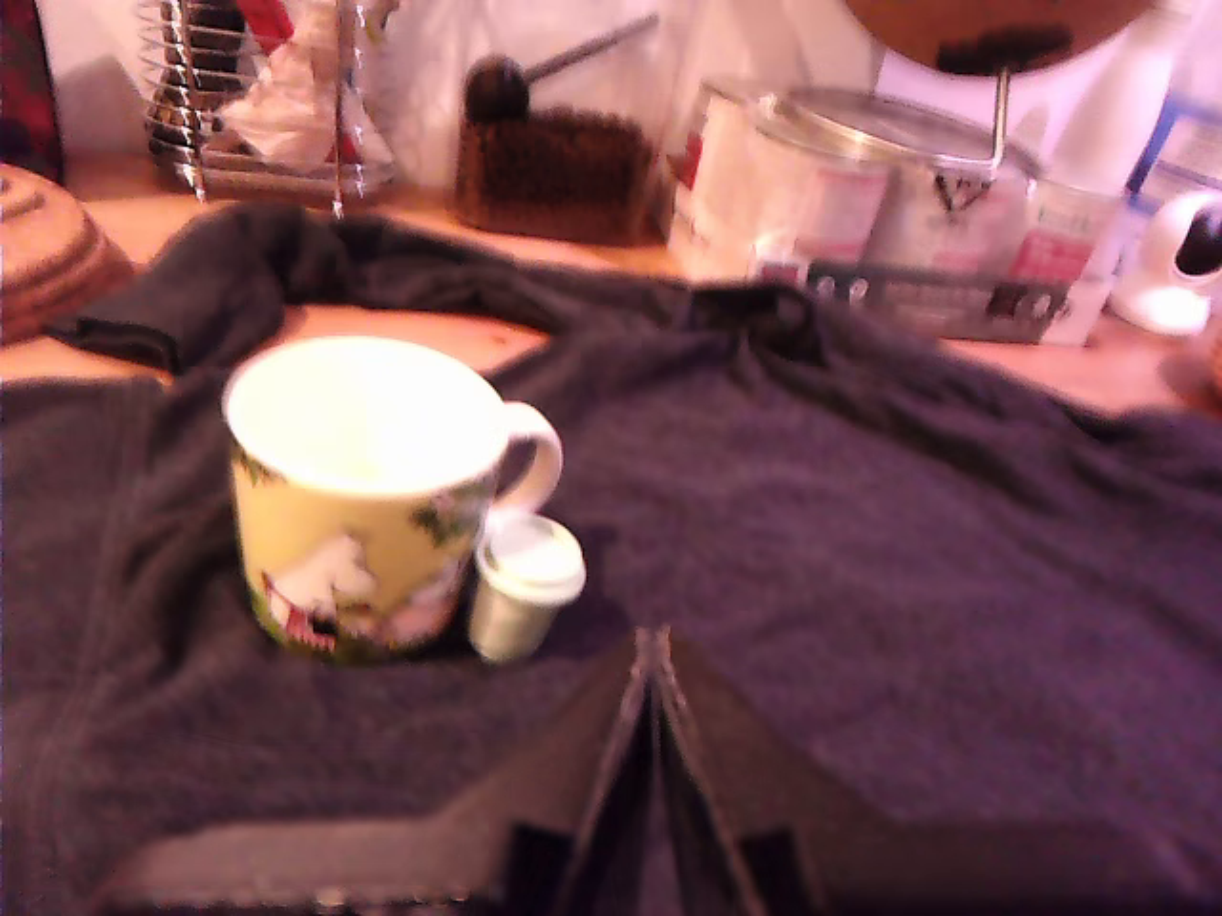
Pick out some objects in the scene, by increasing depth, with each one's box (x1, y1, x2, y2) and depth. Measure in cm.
- small white container: [468, 513, 586, 662]; 27.9 cm
- yellow mug: [223, 336, 563, 662]; 29.9 cm
- dark shirt: [2, 208, 1222, 916]; 37.9 cm
- metal wire basket: [137, 0, 399, 214]; 54.1 cm
- white bottle: [1050, 0, 1195, 195]; 73.9 cm

